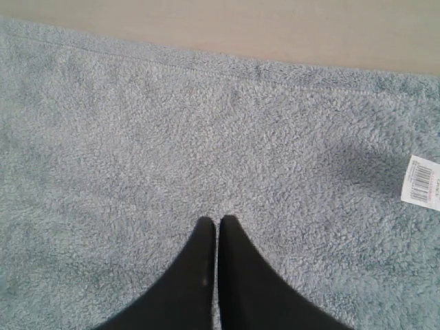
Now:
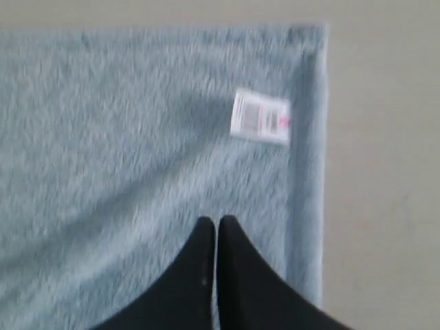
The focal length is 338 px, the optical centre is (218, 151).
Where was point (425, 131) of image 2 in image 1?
out of view
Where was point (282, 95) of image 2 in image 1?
out of view
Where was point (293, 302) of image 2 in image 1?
on the gripper
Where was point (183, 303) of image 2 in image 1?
on the gripper
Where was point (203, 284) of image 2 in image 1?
on the gripper
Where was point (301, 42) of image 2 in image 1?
out of view
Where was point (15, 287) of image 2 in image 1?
hidden
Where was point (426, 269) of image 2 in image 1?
out of view
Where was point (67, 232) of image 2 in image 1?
hidden
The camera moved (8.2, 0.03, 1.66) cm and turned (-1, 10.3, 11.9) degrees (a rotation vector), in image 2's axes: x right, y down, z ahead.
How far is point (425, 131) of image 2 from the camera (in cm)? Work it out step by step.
Same point in image 1: out of view, so can't triangulate
Estimated depth ~ 22.3 cm
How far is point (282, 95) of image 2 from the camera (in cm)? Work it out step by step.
Same point in image 1: out of view, so can't triangulate
Estimated depth ~ 23.5 cm
